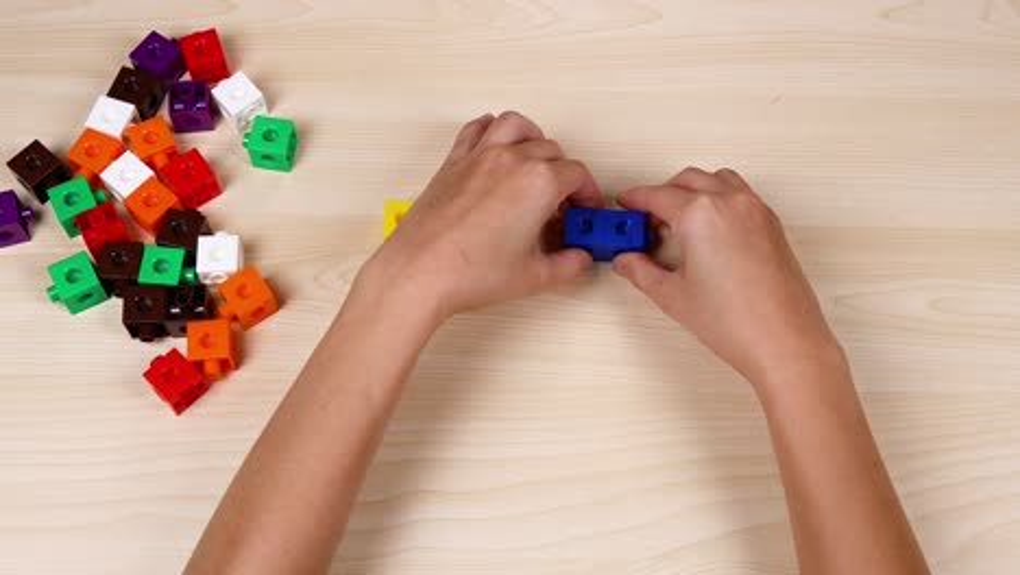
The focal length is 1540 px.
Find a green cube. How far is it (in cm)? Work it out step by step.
Location: (75, 284)
Endpoints: (57, 262), (94, 306)
Size in the image = sqrt((94 - 57)**2 + (306 - 262)**2) = 57 px
Real size ~ 2.7 cm
Distance from the camera = focal length * real size / size in the image = 1540 * 2.7 / 57 = 72.9 cm
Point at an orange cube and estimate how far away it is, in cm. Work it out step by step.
Location: (247, 299)
Endpoints: (229, 277), (262, 319)
Size in the image = sqrt((262 - 229)**2 + (319 - 277)**2) = 53 px
Real size ~ 2.4 cm
Distance from the camera = focal length * real size / size in the image = 1540 * 2.4 / 53 = 69.7 cm
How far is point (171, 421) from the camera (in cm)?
69.9
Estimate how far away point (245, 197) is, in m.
0.757
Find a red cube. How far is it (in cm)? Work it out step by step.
Location: (175, 380)
Endpoints: (155, 358), (195, 399)
Size in the image = sqrt((195 - 155)**2 + (399 - 358)**2) = 57 px
Real size ~ 2.6 cm
Distance from the camera = focal length * real size / size in the image = 1540 * 2.6 / 57 = 70.2 cm
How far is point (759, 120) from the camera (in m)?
0.778
